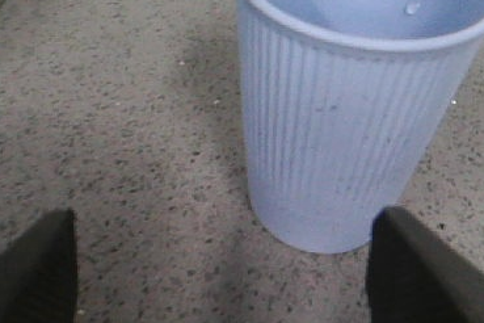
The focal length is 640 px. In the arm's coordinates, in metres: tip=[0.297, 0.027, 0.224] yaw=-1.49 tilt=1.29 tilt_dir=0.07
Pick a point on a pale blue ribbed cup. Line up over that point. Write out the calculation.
Pale blue ribbed cup: pixel (367, 9)
Spot straight below the gripper: below the picture
Offset right in the picture ≈ 0.053 m
Offset up in the picture ≈ 0.130 m
Picture right, in the arm's axes = (cos(yaw), sin(yaw)) = (cos(-1.49), sin(-1.49)) = (0.081, -0.997)
Picture up, in the arm's axes = (-sin(yaw), cos(yaw)) = (0.997, 0.081)
Move = offset right * picture right + offset up * picture up = 0.053 * (0.081, -0.997) + 0.130 * (0.997, 0.081) = (0.134, -0.042) m
Goal = tip + move = (0.297, 0.027) + (0.134, -0.042) = (0.431, -0.015) m
Length of the move = sqrt(0.134^2 + (-0.042)^2) = 0.140 m
Already lined up (within 0.02 m)? 0.140 >= 0.02, so no
